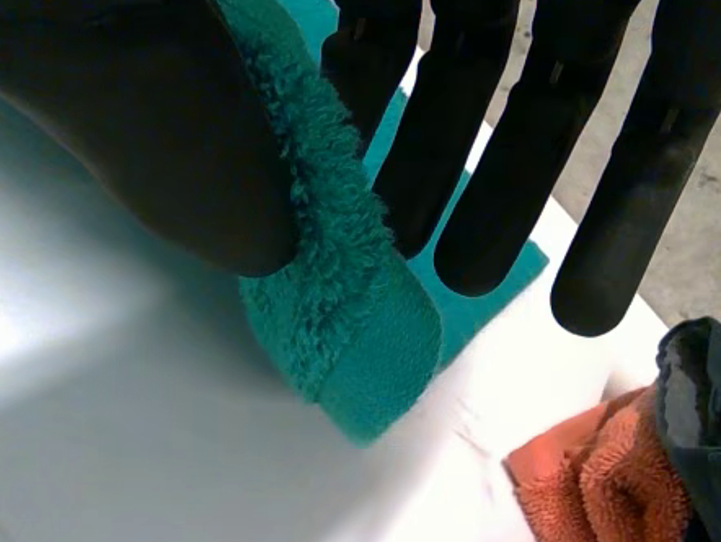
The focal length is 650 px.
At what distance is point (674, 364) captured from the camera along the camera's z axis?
0.906 ft

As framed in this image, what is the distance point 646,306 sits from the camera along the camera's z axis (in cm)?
54.7

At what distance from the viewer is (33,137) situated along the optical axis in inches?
8.21

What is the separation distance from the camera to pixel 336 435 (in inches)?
8.17

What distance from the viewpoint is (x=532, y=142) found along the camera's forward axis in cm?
12.8

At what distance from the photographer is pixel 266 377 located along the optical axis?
0.663ft

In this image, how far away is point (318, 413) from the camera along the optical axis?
208 millimetres

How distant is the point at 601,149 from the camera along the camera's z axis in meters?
0.570

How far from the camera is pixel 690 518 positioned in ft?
0.682
